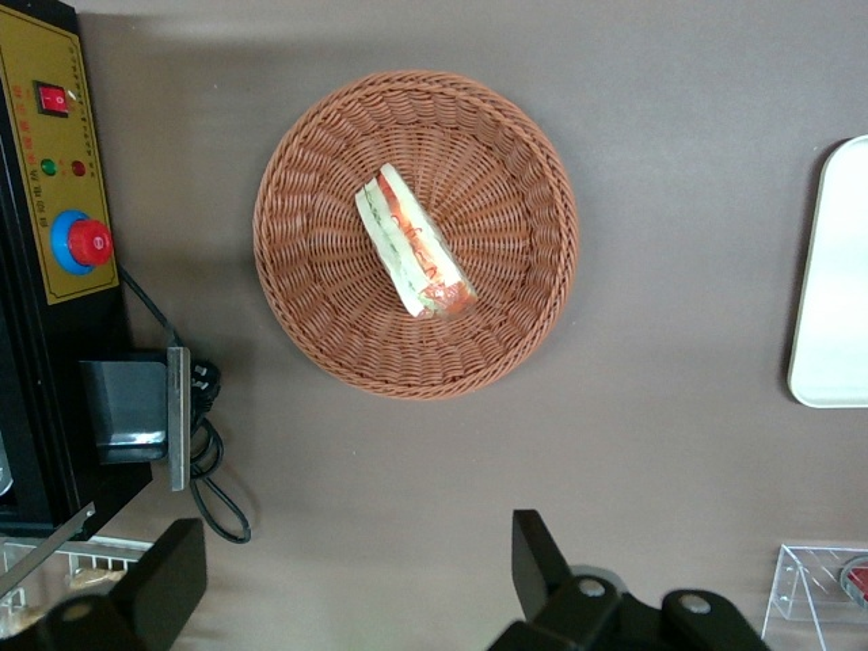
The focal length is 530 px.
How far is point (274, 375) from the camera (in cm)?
57.5
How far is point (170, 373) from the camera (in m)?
0.50
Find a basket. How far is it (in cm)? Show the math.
Location: (480, 166)
Opposite edges: (415, 71), (415, 398)
Apparent size = 398 - 71 = 327 px
True size ≈ 29.0 cm
Distance from the camera = focal length * true size / apparent size = 530 * 29.0 / 327 = 47.0 cm
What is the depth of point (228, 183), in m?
0.52
